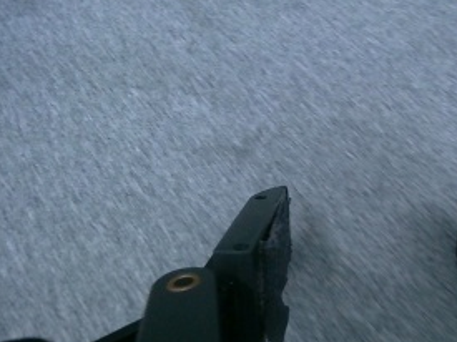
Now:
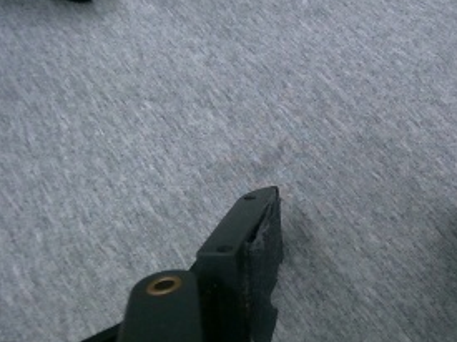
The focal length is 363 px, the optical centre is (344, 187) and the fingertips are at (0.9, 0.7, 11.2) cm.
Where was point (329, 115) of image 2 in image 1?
[306, 99]
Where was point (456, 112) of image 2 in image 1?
[426, 96]
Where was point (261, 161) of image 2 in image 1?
[242, 144]
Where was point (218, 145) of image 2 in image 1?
[201, 130]
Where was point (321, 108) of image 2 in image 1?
[298, 93]
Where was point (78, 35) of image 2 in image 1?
[61, 21]
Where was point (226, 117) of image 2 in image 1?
[209, 103]
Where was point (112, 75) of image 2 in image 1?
[98, 63]
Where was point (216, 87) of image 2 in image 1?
[199, 74]
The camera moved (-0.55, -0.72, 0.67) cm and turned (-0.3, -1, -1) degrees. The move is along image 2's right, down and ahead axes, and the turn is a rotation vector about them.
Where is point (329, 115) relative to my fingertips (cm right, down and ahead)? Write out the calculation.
In image 1: (306, 99)
Lens distortion: small
With the camera's turn undone = (306, 99) rotated by (0.3, 1, 1) degrees = (314, 97)
Parallax in y = 97 - 115 = -18 px
Pixels from centre = 97 - 187 = -90 px
Depth = (focal length × move down - pixels from centre × move ahead) / parallax = (363 × (-0.72) - (-90) × 0.67) / (-18) = (-261.36 - (-60.3)) / (-18) = -201.06 / (-18) = 11.2 cm
Right of the camera = (x - centre x) × depth / focal length = (329 - 344) × 11.2 / 363 = -0.5 cm
Down from the camera = (y - centre y) × depth / focal length = (115 - 187) × 11.2 / 363 = -2.2 cm
From the fingertips = (right, down, depth) - fingertips = (-0.5, -2.2, 11.2) - (0.9, 0.7, 11.2) = (-1.4, -2.9, 0.0) cm
Between the fingers? no
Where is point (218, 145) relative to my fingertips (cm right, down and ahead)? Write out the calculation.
In image 1: (201, 130)
Lens distortion: small
With the camera's turn undone = (201, 130) rotated by (0.3, 1, 1) degrees = (209, 126)
Parallax in y = 126 - 145 = -19 px
Pixels from centre = 126 - 187 = -61 px
Depth = (focal length × move down - pixels from centre × move ahead) / parallax = (363 × (-0.72) - (-61) × 0.67) / (-19) = (-261.36 - (-40.87)) / (-19) = -220.49 / (-19) = 11.6 cm
Right of the camera = (x - centre x) × depth / focal length = (218 - 344) × 11.6 / 363 = -4.0 cm
Down from the camera = (y - centre y) × depth / focal length = (145 - 187) × 11.6 / 363 = -1.3 cm
From the fingertips = (right, down, depth) - fingertips = (-4.0, -1.3, 11.6) - (0.9, 0.7, 11.2) = (-4.9, -2.0, 0.4) cm
Between the fingers? maybe
